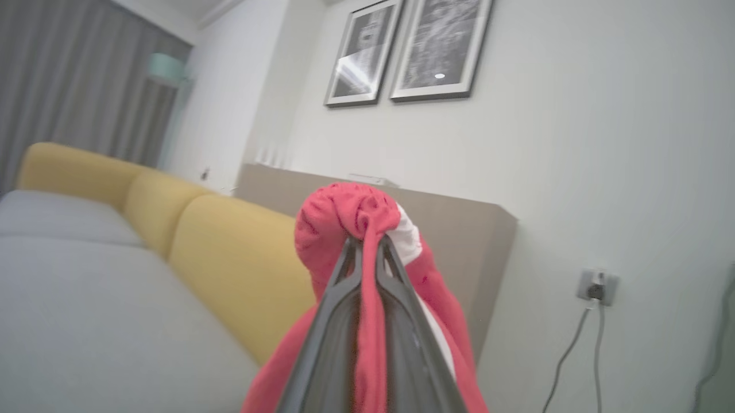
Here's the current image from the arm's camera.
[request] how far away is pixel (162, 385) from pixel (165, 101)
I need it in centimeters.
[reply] approximately 341.0cm
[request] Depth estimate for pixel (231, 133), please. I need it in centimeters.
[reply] approximately 188.8cm
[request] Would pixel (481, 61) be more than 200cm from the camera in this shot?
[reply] nope
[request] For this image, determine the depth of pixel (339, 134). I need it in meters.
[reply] approximately 1.626m
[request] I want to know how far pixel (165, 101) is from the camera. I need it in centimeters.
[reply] approximately 292.6cm
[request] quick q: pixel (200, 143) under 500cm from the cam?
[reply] yep
